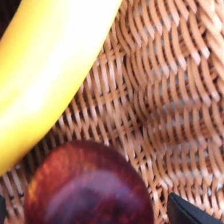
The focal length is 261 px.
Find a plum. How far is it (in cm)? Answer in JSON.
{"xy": [90, 209], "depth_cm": 10.0}
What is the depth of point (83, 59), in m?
0.117
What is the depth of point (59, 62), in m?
0.113
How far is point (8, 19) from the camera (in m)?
0.146
